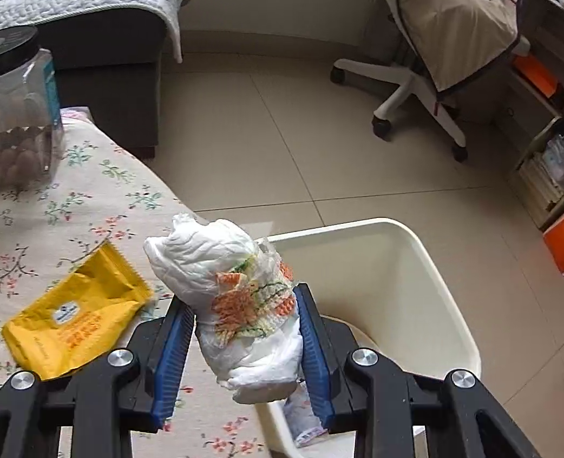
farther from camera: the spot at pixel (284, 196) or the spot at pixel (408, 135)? the spot at pixel (408, 135)
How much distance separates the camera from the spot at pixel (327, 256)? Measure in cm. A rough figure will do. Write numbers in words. thirty-seven centimetres
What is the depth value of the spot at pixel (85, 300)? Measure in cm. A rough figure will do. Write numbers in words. twenty-three centimetres
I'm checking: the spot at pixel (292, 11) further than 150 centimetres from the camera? nope
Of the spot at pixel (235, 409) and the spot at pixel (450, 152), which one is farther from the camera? the spot at pixel (450, 152)
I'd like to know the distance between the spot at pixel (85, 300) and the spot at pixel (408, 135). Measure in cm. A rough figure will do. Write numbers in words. one hundred seven centimetres
